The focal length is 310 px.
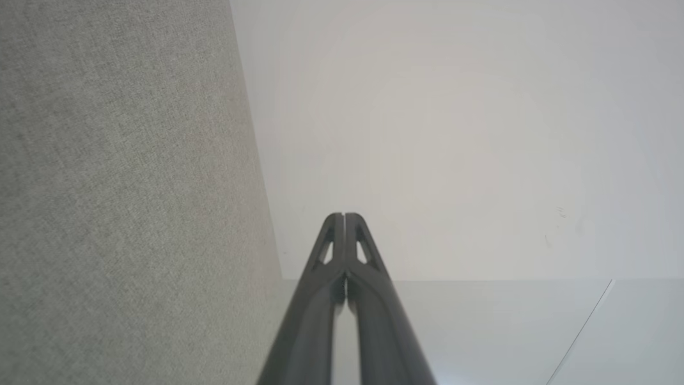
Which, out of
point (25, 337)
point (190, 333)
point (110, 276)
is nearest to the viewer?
point (25, 337)

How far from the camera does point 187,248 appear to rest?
0.25 metres

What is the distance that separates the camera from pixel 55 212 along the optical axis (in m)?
0.14

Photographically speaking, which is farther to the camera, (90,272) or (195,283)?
(195,283)

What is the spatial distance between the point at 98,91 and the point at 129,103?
0.93 inches

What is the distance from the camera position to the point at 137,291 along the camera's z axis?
0.19 meters

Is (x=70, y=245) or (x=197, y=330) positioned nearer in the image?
(x=70, y=245)

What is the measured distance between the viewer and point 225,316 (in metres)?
0.31

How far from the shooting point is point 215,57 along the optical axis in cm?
31.9

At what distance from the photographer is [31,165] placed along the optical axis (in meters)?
0.13

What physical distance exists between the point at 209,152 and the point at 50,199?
0.16 m

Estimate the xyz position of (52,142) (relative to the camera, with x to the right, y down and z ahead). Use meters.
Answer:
(-0.132, -0.023, 0.141)

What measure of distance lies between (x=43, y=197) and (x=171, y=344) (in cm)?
13.8

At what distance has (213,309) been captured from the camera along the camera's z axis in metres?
0.29

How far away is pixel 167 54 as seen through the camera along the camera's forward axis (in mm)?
231

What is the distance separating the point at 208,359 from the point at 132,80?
23.0 cm

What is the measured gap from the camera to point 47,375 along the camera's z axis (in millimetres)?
137

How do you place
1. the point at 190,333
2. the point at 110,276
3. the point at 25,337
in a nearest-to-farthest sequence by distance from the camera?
the point at 25,337 < the point at 110,276 < the point at 190,333

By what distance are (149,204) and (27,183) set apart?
0.08 metres

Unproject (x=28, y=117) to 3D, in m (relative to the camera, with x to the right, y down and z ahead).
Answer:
(-0.134, -0.032, 0.130)

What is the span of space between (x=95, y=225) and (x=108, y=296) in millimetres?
41

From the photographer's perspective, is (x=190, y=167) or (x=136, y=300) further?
(x=190, y=167)

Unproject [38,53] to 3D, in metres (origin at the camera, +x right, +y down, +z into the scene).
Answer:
(-0.133, -0.061, 0.134)
